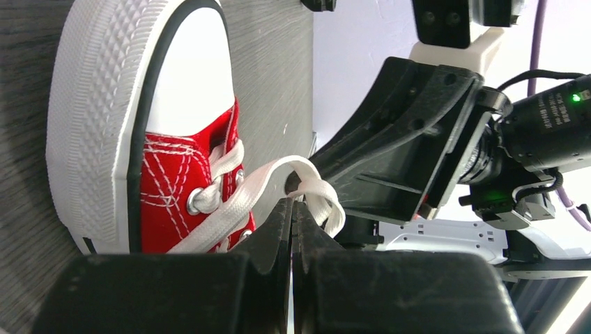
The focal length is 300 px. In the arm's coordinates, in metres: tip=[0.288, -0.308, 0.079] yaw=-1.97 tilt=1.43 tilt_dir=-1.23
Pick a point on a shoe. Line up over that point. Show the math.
Shoe: at (155, 194)
Where the gripper would land: (288, 204)
Gap right in the picture ≈ -0.061 m
Gap up in the picture ≈ 0.018 m
Picture right, in the arm's axes = (cos(yaw), sin(yaw)) = (cos(-1.97), sin(-1.97)) = (-0.389, -0.921)
Picture up, in the arm's axes = (-sin(yaw), cos(yaw)) = (0.921, -0.389)
Move = gap right × picture right + gap up × picture up = -0.061 × (-0.389, -0.921) + 0.018 × (0.921, -0.389) = (0.040, 0.049) m
Goal = tip + move = (0.288, -0.308) + (0.040, 0.049) = (0.328, -0.259) m
Distance to move = √(0.040² + 0.049²) = 0.063 m
Lined up before the move (within 0.02 m)? 0.063 ≥ 0.02, so no
